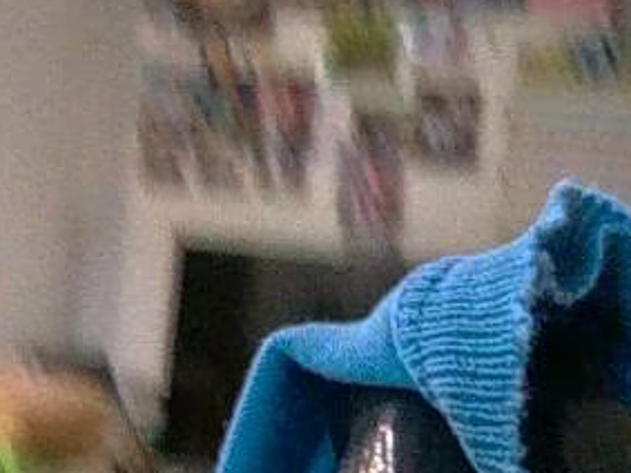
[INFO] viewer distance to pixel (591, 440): 67 mm.
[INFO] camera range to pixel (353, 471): 67 mm.
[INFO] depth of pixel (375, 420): 71 mm.
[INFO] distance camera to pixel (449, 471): 65 mm.
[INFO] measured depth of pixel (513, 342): 69 mm.
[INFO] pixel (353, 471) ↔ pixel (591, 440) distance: 18 mm.
